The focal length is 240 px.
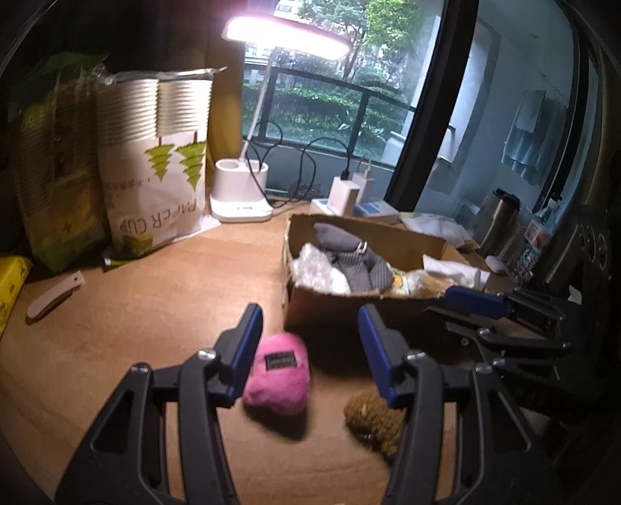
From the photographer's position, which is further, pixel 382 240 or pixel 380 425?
pixel 382 240

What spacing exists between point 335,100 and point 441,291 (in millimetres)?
471

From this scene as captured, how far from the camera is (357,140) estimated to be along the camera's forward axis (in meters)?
0.549

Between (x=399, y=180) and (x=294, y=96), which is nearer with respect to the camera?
(x=294, y=96)

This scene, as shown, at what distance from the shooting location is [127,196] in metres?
0.197

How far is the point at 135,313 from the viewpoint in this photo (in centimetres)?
18.9

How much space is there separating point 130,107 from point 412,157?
58.6 centimetres

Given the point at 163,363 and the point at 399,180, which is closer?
the point at 163,363

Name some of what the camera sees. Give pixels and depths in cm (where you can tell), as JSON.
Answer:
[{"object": "lit desk lamp", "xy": [241, 190], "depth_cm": 37.4}, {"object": "steel flask", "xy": [498, 222], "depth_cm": 43.1}, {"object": "small folding knife", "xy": [54, 297]}, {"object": "cardboard box", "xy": [391, 236], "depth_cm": 32.4}, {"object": "pink plush toy", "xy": [277, 374], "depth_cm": 16.0}, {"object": "brown fuzzy toy", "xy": [372, 418], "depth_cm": 14.8}]

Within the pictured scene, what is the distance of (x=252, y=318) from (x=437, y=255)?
1.123ft

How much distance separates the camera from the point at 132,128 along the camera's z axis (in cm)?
16.4

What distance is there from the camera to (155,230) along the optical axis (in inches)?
9.56

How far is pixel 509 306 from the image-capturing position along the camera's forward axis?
0.132 metres

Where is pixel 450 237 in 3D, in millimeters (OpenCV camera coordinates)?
(304, -29, 446)

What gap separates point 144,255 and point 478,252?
0.678m

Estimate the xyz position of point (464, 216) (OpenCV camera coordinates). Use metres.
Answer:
(1.573, -0.342, 2.003)

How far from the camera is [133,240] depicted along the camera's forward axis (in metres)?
0.232

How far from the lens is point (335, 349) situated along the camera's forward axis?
0.226m
